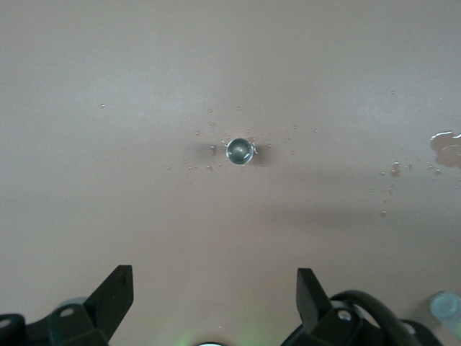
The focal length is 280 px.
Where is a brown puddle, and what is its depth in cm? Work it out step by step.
Pixel: (445, 143)
Edge pixels: (445, 132), (445, 166)
Apparent span = 166 − 132 = 34 px
Physical span ≈ 7.5 cm
Depth = focal length × physical span / apparent span = 280 × 7.5 / 34 = 61.8 cm
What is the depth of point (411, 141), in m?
0.608
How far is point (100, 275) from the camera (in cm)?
67.8
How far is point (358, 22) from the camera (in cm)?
57.1
